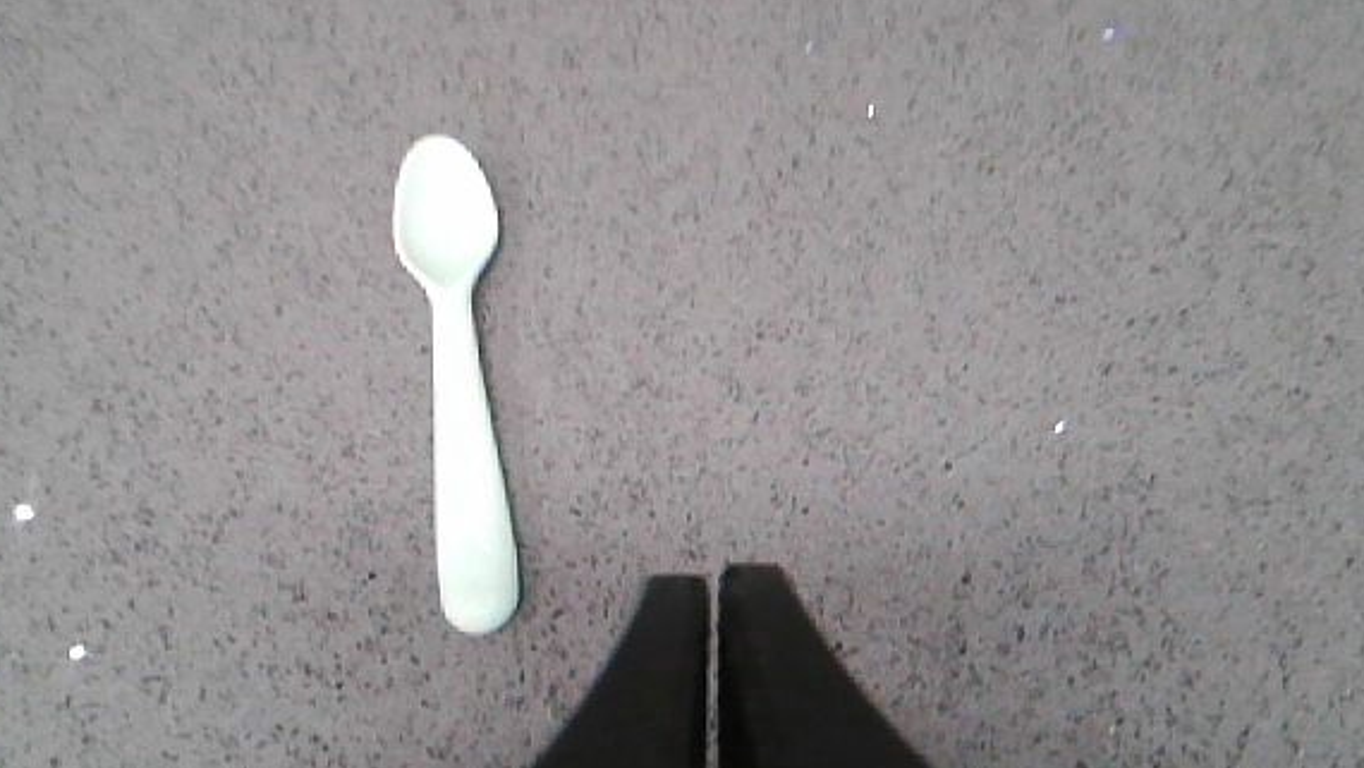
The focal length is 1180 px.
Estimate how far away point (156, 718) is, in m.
0.323
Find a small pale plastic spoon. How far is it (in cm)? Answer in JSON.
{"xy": [441, 204], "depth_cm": 37.3}
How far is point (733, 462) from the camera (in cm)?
34.7
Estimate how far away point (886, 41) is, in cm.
40.8
